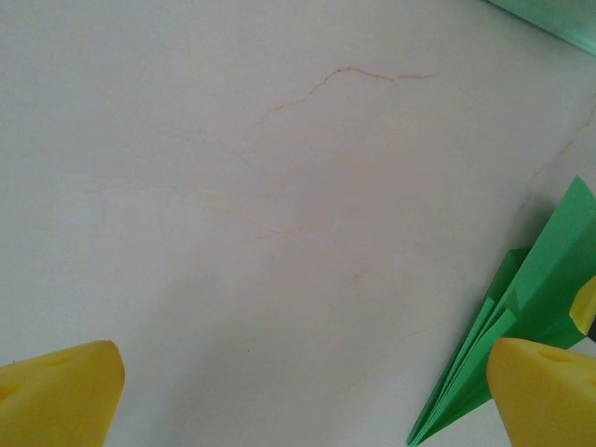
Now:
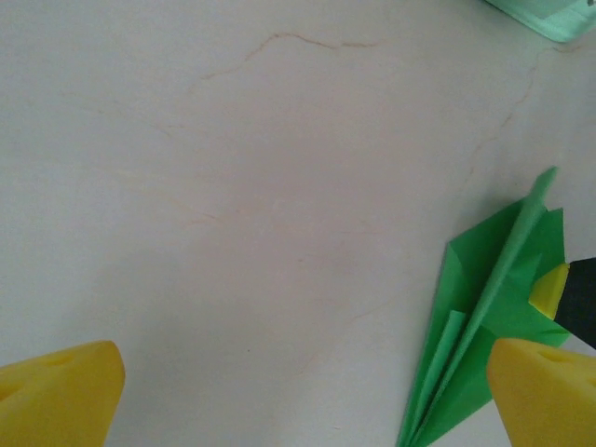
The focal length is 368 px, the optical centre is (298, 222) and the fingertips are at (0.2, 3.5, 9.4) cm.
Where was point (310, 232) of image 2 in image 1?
[366, 250]
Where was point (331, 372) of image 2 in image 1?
[383, 387]
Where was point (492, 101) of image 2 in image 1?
[550, 127]
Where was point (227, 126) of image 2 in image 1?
[294, 151]
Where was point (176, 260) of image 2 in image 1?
[243, 273]
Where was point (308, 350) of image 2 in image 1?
[361, 365]
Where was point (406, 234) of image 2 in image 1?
[459, 256]
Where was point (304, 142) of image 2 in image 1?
[362, 166]
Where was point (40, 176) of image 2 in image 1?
[136, 194]
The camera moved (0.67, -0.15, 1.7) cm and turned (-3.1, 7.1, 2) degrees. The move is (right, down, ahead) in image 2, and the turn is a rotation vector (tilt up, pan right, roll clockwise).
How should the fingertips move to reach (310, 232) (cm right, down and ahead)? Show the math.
Same point in image 1: (366, 250)
Lens distortion: small
With the camera's turn undone = (366, 250) rotated by (3.1, -7.1, -2) degrees = (320, 228)
Parallax in x = 320 - 310 = 10 px
Pixels from centre = 320 - 298 = 22 px
Depth = (focal length * move right - pixels from centre * move ahead) / parallax = (368 * 0.67 - 22 * 1.7) / 10 = (246.56 - 37.4) / 10 = 209.16 / 10 = 20.9 cm
Right of the camera = (x - centre x) * depth / focal length = (310 - 298) * 20.9 / 368 = 0.7 cm
Down from the camera = (y - centre y) * depth / focal length = (232 - 222) * 20.9 / 368 = 0.6 cm
From the fingertips = (right, down, depth) - fingertips = (0.7, 0.6, 20.9) - (0.2, 3.5, 9.4) = (0.5, -2.9, 11.5) cm
Between the fingers? no
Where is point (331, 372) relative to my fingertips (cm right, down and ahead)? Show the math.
Same point in image 1: (383, 387)
Lens distortion: small, but the shift is too small to rely on once the turn is undone
Depth ≈ 19.7 cm
Right of the camera = (x - centre x) * depth / focal length = (331 - 298) * 19.7 / 368 = 1.8 cm
Down from the camera = (y - centre y) * depth / focal length = (372 - 222) * 19.7 / 368 = 8.0 cm
From the fingertips = (right, down, depth) - fingertips = (1.8, 8.0, 19.7) - (0.2, 3.5, 9.4) = (1.6, 4.5, 10.3) cm
Between the fingers? no
